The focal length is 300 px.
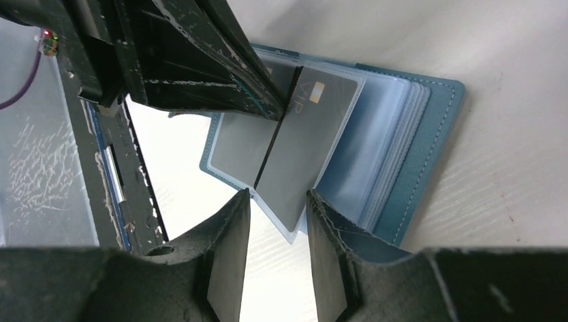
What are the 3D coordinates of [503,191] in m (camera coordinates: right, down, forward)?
(0.098, 0.014, 0.131)

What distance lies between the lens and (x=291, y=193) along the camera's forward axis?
0.562 ft

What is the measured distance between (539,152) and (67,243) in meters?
0.488

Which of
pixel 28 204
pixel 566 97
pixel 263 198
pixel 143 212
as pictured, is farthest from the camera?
pixel 28 204

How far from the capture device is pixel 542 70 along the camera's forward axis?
125 mm

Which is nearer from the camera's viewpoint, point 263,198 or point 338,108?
point 338,108

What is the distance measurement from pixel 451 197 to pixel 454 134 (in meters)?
0.030

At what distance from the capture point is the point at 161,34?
0.465 feet

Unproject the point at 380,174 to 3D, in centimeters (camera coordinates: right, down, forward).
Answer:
(5.0, 0.7, 15.2)

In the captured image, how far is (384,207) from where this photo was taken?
15.3 cm

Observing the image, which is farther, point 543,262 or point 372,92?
point 372,92

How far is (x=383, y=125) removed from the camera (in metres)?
0.149

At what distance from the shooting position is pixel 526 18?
0.128 m

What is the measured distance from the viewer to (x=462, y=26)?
14.1 centimetres

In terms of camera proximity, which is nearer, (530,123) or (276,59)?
(530,123)

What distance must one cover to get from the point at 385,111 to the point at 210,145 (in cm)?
13.5

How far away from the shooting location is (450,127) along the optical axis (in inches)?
5.52

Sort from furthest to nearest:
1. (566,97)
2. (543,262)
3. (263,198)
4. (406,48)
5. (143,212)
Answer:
(143,212) > (263,198) > (406,48) > (566,97) > (543,262)

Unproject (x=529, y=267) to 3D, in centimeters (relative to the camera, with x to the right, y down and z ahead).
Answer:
(2.7, 1.2, 3.3)

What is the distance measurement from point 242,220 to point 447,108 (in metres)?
0.107

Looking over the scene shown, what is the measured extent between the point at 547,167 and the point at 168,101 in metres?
0.187

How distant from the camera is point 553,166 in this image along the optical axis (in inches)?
4.82

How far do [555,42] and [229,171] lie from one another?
0.187 m
